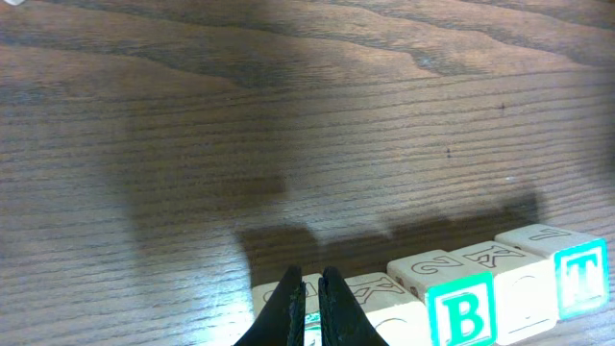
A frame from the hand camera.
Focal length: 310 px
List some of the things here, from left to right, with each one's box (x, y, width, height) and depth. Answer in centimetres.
white letter block: [345, 273, 86, 73], 11.2 cm
white letter block: [387, 250, 110, 96], 11.7 cm
white letter block: [451, 241, 107, 104], 12.4 cm
white letter block: [496, 224, 113, 95], 13.2 cm

